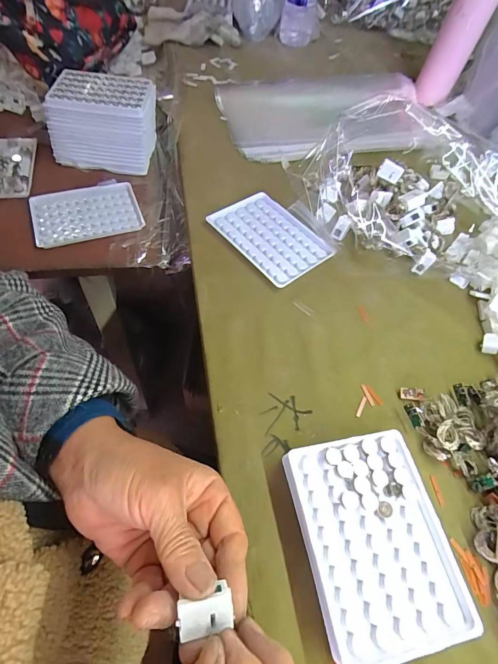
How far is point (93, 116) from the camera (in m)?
0.47
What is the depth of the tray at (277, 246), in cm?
41.7
